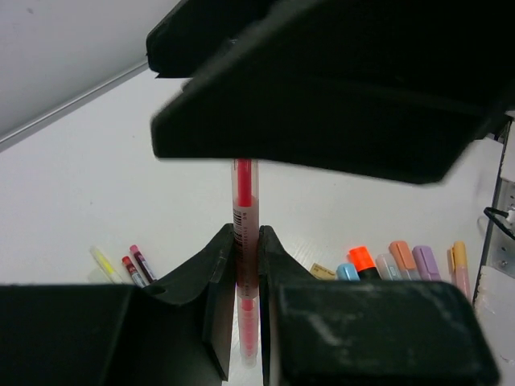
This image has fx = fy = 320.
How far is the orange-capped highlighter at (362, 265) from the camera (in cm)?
43.2
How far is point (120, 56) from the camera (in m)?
0.68
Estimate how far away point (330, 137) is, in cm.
8.2
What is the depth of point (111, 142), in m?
0.52
